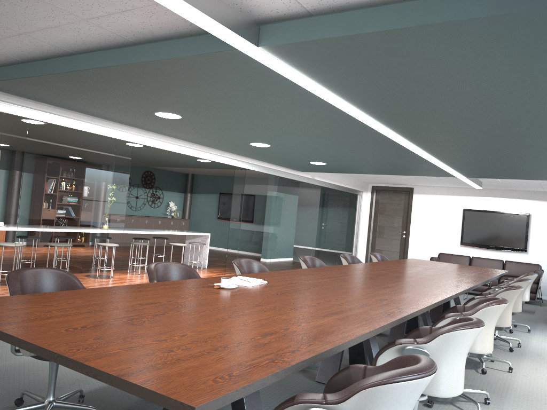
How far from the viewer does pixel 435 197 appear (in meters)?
10.9

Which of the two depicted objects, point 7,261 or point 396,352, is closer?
point 396,352

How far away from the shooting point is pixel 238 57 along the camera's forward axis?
2.64 m

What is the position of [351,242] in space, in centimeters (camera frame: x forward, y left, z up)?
(1133, -186, -90)

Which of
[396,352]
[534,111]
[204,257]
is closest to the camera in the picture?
[396,352]

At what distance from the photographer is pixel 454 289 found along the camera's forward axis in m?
3.96

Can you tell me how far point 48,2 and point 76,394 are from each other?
7.33 feet

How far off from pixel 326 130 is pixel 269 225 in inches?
153

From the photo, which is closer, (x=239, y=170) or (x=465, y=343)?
(x=465, y=343)

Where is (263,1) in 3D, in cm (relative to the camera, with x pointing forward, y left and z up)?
(227, 5, 98)

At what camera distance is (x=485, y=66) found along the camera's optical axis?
7.93ft

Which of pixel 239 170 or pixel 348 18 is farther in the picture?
pixel 239 170

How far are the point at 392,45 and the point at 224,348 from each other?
62.1 inches

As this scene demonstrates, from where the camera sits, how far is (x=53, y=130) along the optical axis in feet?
15.5

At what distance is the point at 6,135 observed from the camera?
171 inches

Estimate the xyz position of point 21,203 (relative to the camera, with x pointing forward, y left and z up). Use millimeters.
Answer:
(4505, 2395, 13)

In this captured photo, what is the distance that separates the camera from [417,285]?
13.0 feet

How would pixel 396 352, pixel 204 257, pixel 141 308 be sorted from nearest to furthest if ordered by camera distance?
pixel 141 308 < pixel 396 352 < pixel 204 257

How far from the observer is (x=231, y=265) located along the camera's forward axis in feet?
24.2

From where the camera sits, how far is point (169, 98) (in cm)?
380

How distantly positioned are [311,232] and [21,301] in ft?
25.5

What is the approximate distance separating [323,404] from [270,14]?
1867 mm

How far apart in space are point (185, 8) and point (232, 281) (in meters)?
1.71
